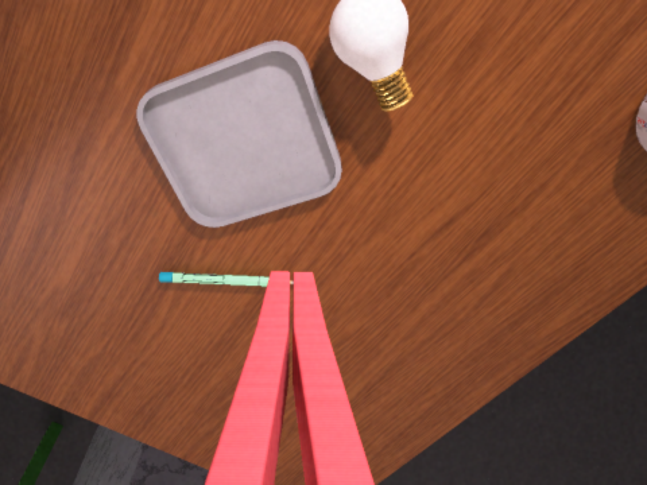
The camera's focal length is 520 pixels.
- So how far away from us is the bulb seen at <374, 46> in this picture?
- about 35.0 cm
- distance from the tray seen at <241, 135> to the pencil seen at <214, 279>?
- about 15.4 cm
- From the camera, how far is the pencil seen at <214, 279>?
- about 51.4 cm
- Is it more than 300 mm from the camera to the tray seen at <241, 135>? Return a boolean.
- true
